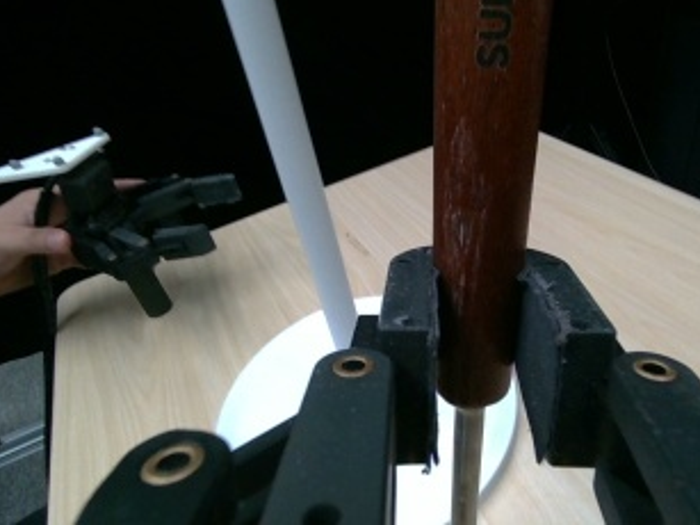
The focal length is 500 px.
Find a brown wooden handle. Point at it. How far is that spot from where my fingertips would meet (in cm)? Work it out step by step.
Where the fingertips would meet: pixel (464, 279), depth ≈ 11.2 cm
Brown wooden handle: pixel (495, 7), depth ≈ 6.9 cm
Forward = object depth - fingertip depth = 6.9 - 11.2 = -4.3 cm
Right of the fingertips ≈ 0.1 cm
Down from the fingertips ≈ -4.0 cm
Total distance = √(forward² + right² + down²) = √((-4.3)² + 0.1² + (-4.0)²) = 5.9 cm
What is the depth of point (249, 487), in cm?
6.0
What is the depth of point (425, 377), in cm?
7.5
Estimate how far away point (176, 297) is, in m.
0.480
